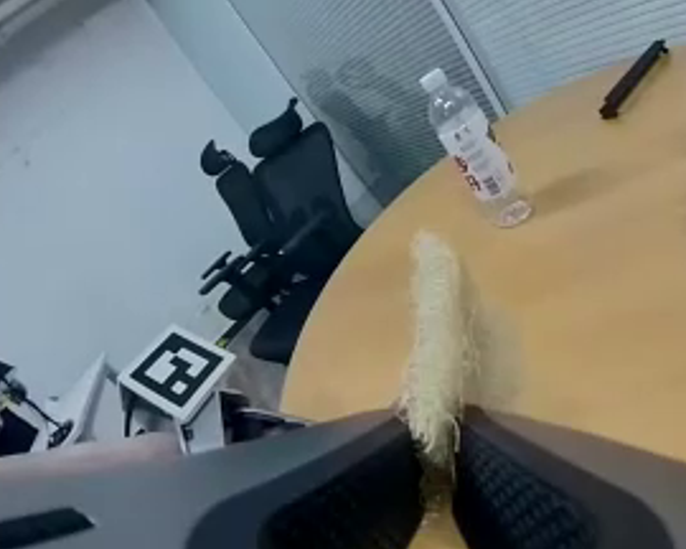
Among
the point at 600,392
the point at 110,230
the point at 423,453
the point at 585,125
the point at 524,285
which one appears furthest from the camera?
the point at 110,230

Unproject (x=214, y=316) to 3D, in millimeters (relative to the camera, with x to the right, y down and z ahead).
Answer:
(-1016, 337, 3127)

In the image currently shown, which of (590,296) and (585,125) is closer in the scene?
(590,296)

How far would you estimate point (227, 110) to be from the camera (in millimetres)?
2891

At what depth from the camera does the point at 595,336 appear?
28.3cm

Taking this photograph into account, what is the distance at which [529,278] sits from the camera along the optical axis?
0.39 metres

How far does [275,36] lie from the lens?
1649mm

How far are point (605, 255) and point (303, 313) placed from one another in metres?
1.28

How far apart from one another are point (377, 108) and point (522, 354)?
4.590 feet

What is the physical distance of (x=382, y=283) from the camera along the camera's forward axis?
2.053 feet

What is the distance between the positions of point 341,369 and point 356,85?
4.316 feet

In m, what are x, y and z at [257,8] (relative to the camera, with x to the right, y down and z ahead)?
(-0.459, -1.209, 1.583)

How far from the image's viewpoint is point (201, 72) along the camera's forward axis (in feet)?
8.93

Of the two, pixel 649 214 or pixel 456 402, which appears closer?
pixel 456 402

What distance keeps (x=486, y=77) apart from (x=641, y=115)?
0.63m

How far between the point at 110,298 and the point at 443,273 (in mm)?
3246

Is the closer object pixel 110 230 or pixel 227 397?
pixel 227 397

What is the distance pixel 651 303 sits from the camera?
25.8 cm

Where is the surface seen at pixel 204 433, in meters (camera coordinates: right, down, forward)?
(-0.097, 0.108, 0.263)

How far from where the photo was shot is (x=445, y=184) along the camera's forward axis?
2.442ft

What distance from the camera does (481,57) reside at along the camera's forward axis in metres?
0.93

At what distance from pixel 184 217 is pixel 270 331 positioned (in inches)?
69.09

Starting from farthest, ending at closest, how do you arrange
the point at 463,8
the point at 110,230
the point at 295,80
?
the point at 110,230
the point at 295,80
the point at 463,8
